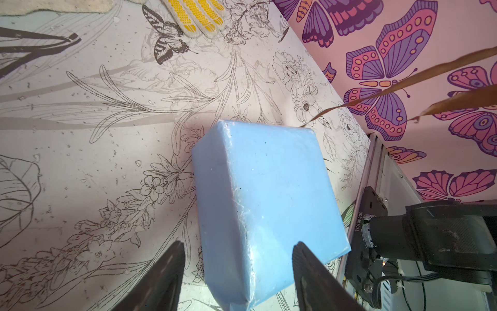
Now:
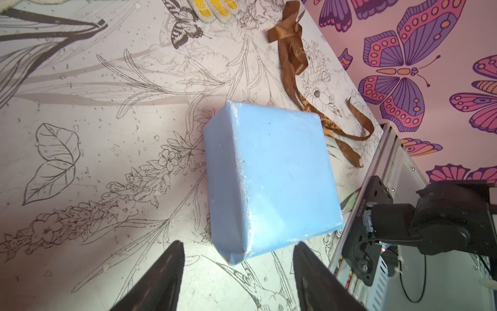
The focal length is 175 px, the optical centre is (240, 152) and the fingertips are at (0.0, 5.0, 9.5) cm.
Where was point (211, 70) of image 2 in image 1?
[198, 86]
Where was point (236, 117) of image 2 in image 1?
[229, 137]
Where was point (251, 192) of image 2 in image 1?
[251, 225]
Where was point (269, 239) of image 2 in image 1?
[274, 279]
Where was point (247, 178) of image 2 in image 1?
[246, 208]
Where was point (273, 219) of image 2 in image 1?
[276, 253]
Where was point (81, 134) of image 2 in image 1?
[43, 165]
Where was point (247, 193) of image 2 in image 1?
[246, 226]
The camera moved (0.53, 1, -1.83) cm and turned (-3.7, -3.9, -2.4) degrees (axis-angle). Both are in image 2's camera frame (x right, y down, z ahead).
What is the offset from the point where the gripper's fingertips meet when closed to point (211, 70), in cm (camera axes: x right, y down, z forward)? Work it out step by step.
Same point in image 1: (198, 86)
Lens distortion: small
Corrected for the turn = (198, 86) rotated by (3.7, 3.9, 2.4) degrees = (213, 72)
Parallax in x = 213 − 211 = 2 px, too small to triangulate
Estimated depth ≈ 26.1 cm
Right of the camera ≈ -4.4 cm
Down from the camera ≈ -11.5 cm
From the fingertips = (right, down, depth) − fingertips = (-4.4, -11.5, 26.1) − (0.0, 5.0, 9.5) = (-4.4, -16.5, 16.6) cm
Between the fingers? no
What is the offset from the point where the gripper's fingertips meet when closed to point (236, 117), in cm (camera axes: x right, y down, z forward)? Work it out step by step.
Same point in image 1: (229, 137)
Lens distortion: small
Corrected for the turn = (229, 137) rotated by (3.7, 3.9, 2.4) degrees = (242, 125)
Parallax in y = 125 − 117 = 8 px, too small to triangulate
Estimated depth ≈ 16.2 cm
Right of the camera = (x − centre x) × depth ÷ focal length = (236 − 240) × 16.2 ÷ 175 = -0.4 cm
Down from the camera = (y − centre y) × depth ÷ focal length = (117 − 152) × 16.2 ÷ 175 = -3.2 cm
From the fingertips = (right, down, depth) − fingertips = (-0.4, -3.2, 16.2) − (0.0, 5.0, 9.5) = (-0.4, -8.2, 6.7) cm
Between the fingers? no
